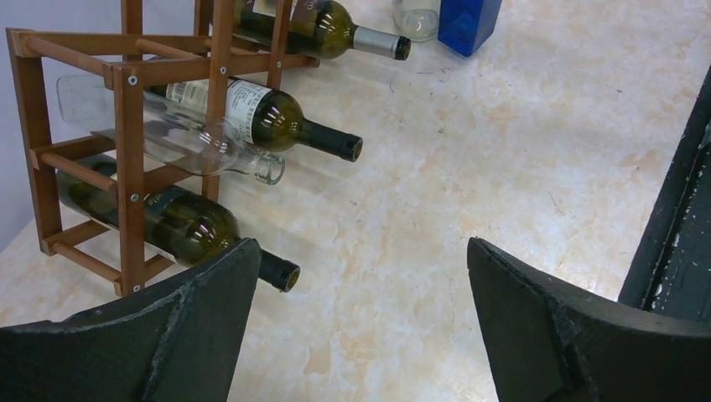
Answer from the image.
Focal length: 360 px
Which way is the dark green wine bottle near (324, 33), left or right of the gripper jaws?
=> Left
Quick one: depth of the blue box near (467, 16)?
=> 46.9 cm
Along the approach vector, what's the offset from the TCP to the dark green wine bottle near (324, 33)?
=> 37.6 cm
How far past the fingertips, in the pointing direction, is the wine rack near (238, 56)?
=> 30.2 cm
